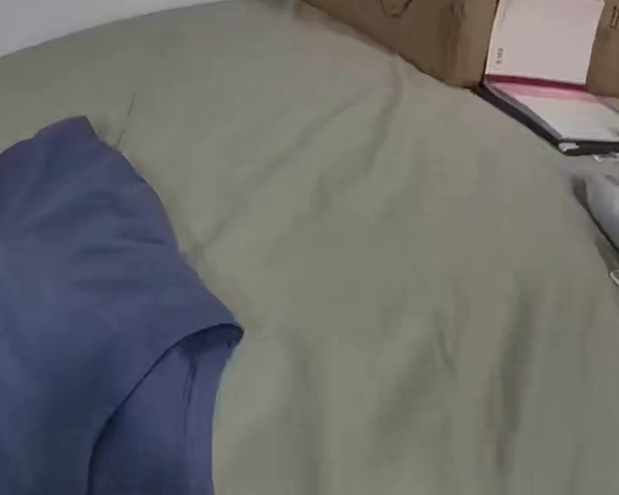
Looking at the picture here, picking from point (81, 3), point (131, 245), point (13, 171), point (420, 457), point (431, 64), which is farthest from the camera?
point (81, 3)

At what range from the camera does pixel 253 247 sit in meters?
0.29

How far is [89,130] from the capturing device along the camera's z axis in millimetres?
390

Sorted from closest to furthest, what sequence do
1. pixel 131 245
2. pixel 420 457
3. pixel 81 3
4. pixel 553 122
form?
pixel 420 457, pixel 131 245, pixel 553 122, pixel 81 3

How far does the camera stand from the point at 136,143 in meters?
0.39

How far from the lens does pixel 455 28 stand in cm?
50.2

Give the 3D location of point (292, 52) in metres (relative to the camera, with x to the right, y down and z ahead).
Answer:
(-0.013, -0.272, 0.581)

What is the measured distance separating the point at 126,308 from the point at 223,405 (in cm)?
8.0

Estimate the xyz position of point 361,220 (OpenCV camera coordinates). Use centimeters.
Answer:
(3.7, -1.9, 31.5)

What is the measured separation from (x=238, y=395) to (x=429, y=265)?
0.15m

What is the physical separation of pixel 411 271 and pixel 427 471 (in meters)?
0.13

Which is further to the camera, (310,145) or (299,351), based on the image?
(310,145)

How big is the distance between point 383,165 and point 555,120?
270mm

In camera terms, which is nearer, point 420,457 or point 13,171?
point 420,457

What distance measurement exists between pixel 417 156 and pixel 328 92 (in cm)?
14.6

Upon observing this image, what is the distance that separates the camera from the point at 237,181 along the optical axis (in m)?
0.34

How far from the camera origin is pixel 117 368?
0.20m

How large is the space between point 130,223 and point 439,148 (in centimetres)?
28.1

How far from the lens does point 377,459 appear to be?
0.625ft

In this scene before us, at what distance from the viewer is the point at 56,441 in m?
0.17

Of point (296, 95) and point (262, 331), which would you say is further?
point (296, 95)

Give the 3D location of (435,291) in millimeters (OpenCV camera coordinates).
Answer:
(80, 25, 271)

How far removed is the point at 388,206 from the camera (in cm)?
33.1
